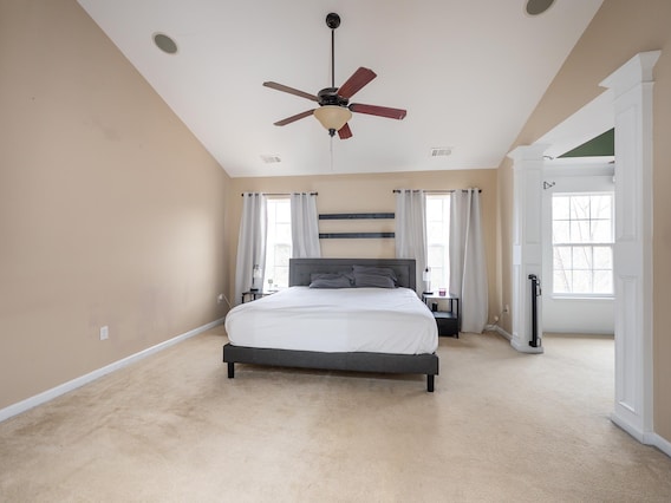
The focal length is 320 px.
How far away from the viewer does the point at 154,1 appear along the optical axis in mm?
2841

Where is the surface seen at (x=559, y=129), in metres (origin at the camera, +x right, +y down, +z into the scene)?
(2.36, -1.29, 3.34)

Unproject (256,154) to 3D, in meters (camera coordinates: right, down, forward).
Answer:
(-1.21, -1.50, 4.92)

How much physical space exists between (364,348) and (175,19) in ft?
11.4

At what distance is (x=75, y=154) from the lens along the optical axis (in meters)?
2.87

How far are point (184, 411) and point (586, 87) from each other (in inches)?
169

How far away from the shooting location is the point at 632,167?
6.95 ft

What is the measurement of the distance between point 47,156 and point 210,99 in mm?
1877

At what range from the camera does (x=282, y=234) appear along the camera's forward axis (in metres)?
5.59

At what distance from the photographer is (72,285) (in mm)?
2853

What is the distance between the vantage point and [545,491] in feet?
5.23

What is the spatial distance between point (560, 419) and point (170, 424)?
2790mm

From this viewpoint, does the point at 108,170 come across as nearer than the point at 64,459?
No

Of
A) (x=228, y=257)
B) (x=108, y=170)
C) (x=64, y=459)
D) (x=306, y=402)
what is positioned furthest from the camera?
(x=228, y=257)

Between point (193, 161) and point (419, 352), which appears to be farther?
point (193, 161)

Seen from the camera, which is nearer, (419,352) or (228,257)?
(419,352)

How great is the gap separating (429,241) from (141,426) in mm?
4383

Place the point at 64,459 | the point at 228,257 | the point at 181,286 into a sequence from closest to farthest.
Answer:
the point at 64,459 < the point at 181,286 < the point at 228,257

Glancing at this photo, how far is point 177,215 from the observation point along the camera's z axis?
4.27 m

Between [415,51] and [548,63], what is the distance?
1.34 meters

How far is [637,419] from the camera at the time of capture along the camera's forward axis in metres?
2.06

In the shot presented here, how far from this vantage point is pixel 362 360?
2819mm

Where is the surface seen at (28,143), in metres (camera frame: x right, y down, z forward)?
(-2.40, -0.85, 2.51)
